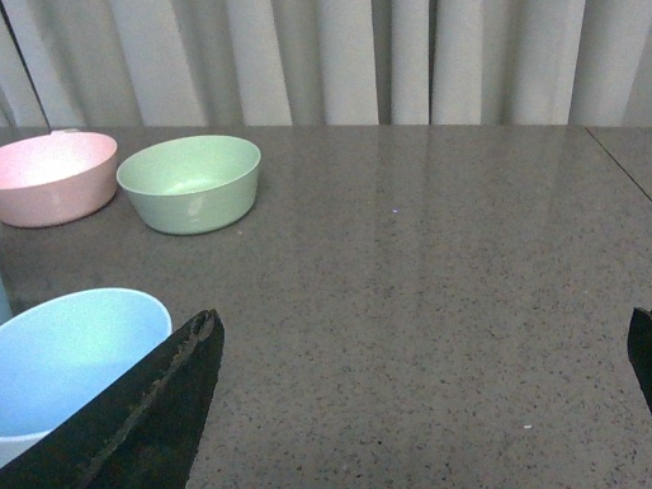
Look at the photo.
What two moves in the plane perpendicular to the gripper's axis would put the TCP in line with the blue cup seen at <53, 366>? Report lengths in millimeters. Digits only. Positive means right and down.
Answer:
-153, 108
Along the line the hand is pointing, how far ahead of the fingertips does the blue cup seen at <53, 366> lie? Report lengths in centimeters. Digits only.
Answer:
8.5
